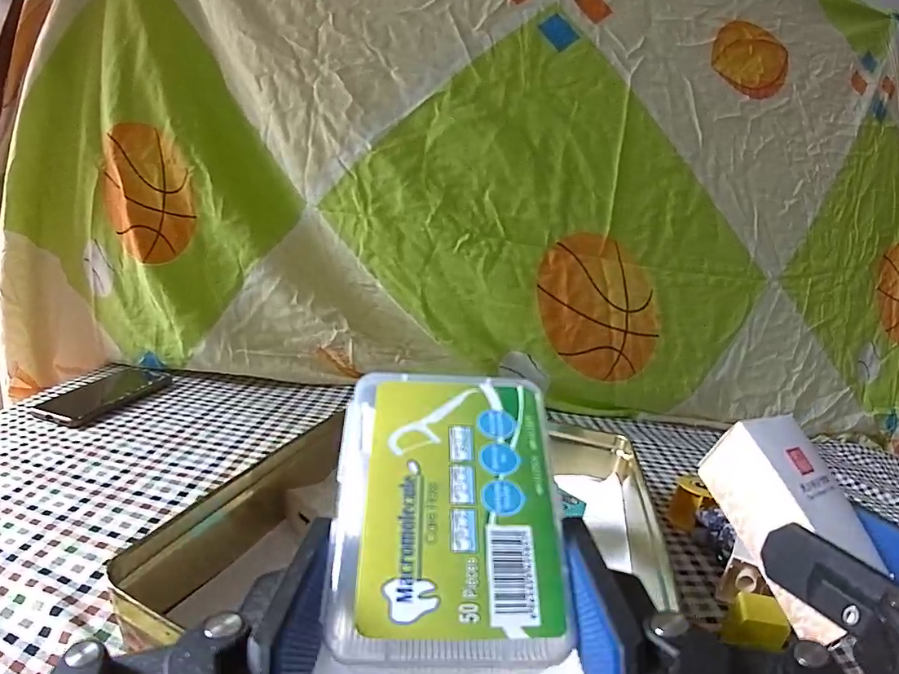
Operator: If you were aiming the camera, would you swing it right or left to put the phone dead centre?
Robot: left
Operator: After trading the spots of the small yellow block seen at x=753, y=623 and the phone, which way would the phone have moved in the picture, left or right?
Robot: right
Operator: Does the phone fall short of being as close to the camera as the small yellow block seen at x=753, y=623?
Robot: yes
